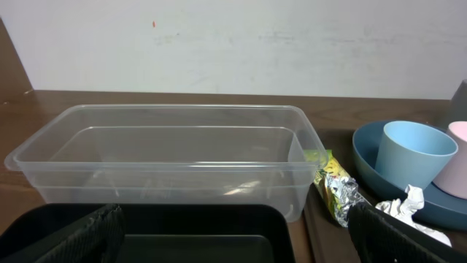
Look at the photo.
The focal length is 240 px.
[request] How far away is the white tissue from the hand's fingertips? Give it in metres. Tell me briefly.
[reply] I estimate 0.225 m.
